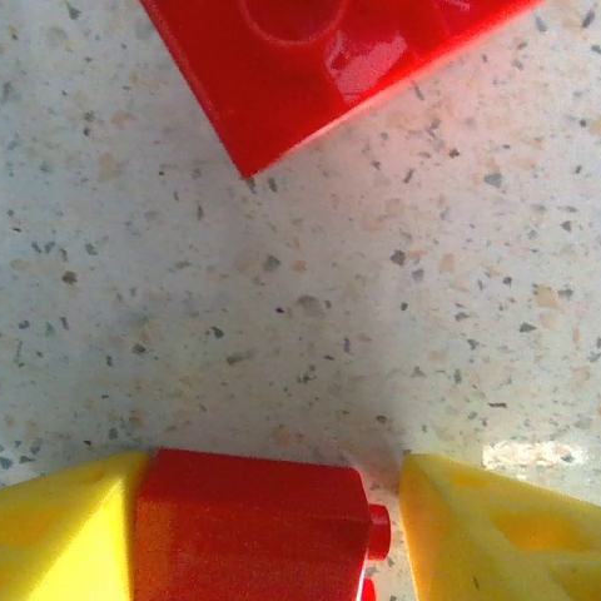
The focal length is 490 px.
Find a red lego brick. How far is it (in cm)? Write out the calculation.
Position in the image: (228, 526)
Edge pixels: (135, 525), (390, 525)
Span in the image = 390 − 135 = 255 px
Actual span ≈ 4.4 cm
Distance = focal length × actual span / span in the image = 490 × 4.4 / 255 = 8.5 cm
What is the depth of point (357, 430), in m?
0.091
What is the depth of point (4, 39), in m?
0.077
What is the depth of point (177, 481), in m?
0.082
